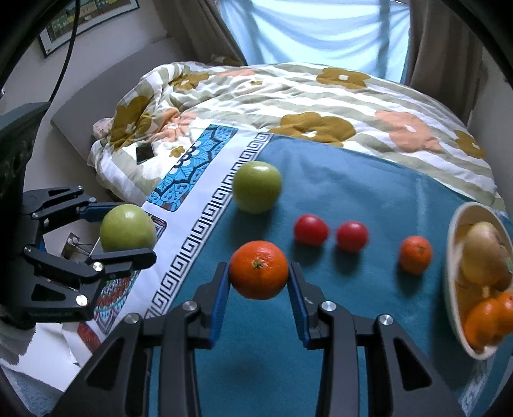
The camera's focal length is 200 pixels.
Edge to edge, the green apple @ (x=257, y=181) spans 49 mm.
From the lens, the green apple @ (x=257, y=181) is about 188 mm away.
